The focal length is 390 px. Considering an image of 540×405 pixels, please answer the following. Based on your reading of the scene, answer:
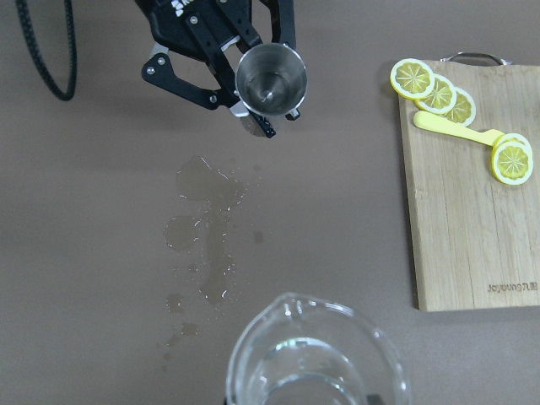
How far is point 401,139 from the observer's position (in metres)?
0.520

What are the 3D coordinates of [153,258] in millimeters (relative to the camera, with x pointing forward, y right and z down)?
(446, -134, 66)

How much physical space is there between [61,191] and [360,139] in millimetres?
370

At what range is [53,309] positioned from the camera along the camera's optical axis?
0.421 m

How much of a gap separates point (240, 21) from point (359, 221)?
0.297 metres

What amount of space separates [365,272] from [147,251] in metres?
0.262

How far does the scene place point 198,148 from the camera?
477 mm

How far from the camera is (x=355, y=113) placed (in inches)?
20.37

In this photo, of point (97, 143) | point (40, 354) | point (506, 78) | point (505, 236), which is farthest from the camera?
point (506, 78)

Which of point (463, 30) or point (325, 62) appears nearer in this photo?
point (325, 62)

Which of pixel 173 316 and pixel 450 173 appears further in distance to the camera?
pixel 450 173

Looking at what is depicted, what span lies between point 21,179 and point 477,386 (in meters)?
0.591

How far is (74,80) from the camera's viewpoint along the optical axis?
47.0cm

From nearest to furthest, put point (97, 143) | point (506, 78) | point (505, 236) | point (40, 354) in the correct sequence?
point (40, 354)
point (97, 143)
point (505, 236)
point (506, 78)

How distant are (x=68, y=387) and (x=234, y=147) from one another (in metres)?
0.321

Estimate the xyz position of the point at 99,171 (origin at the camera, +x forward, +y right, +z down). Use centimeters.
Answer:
(45.5, -19.9, -3.5)

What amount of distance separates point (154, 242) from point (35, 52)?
0.272 metres

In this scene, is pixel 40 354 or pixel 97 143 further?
pixel 97 143

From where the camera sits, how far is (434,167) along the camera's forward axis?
500mm

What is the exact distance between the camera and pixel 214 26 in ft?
0.903

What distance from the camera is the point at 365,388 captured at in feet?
1.414

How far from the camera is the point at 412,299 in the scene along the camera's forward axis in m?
0.483

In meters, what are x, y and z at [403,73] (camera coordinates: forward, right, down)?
(0.513, 0.174, -0.168)
